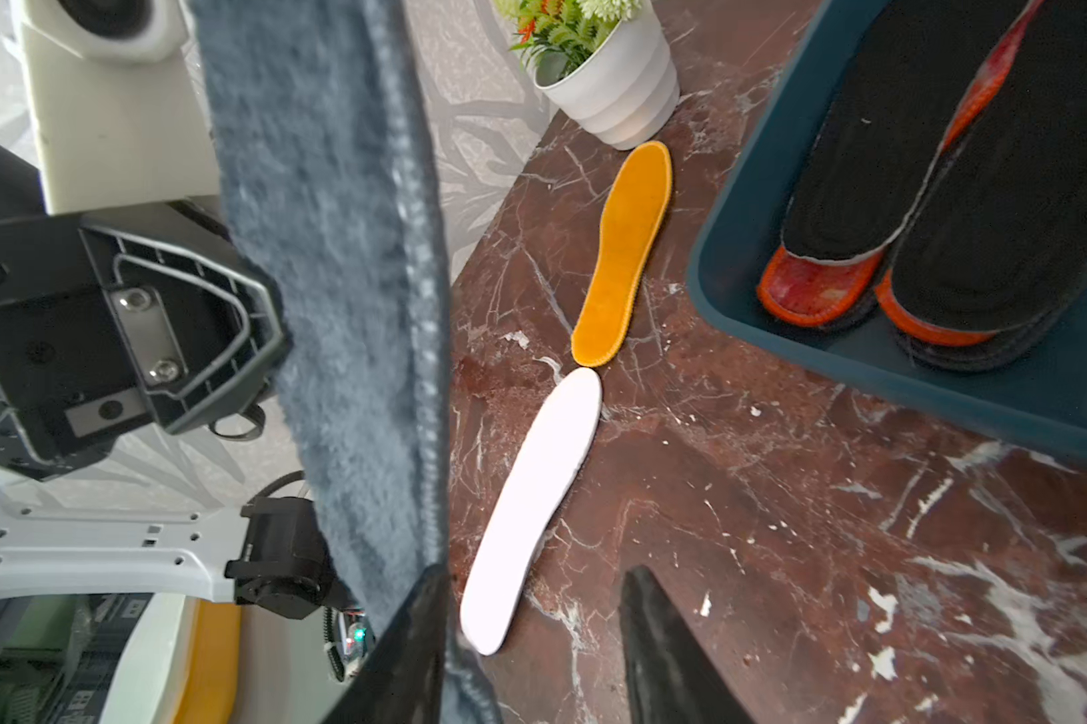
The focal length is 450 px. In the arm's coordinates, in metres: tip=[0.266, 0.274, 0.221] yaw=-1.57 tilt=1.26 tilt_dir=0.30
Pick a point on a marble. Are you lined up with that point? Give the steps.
Marble: at (894, 569)
Going straight down, the gripper lands at: (835, 662)
Offset right in the image ≈ 0.039 m
Offset up in the image ≈ 0.031 m
Image right, in the arm's axes = (cos(yaw), sin(yaw)) = (cos(-1.57), sin(-1.57)) = (0.001, -1.000)
Image up, in the arm's axes = (-sin(yaw), cos(yaw)) = (1.000, 0.001)
Move = offset right × image right + offset up × image up = 0.039 × (0.001, -1.000) + 0.031 × (1.000, 0.001) = (0.031, -0.039) m
Target = tip + move = (0.266, 0.274) + (0.031, -0.039) = (0.297, 0.235) m
Distance to move = √(0.031² + (-0.039)²) = 0.050 m
Lined up (within 0.02 m)? 0.050 ≥ 0.02, so no
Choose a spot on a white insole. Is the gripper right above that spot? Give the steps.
White insole: at (556, 442)
Going straight down, the gripper lands at: (835, 662)
Offset right in the image ≈ -0.160 m
Offset up in the image ≈ 0.154 m
Image right, in the arm's axes = (cos(yaw), sin(yaw)) = (cos(-1.57), sin(-1.57)) = (0.001, -1.000)
Image up, in the arm's axes = (-sin(yaw), cos(yaw)) = (1.000, 0.001)
Move = offset right × image right + offset up × image up = -0.160 × (0.001, -1.000) + 0.154 × (1.000, 0.001) = (0.154, 0.160) m
Target = tip + move = (0.266, 0.274) + (0.154, 0.160) = (0.420, 0.434) m
Distance to move = √(0.154² + 0.160²) = 0.222 m
Lined up (within 0.02 m)? 0.222 ≥ 0.02, so no
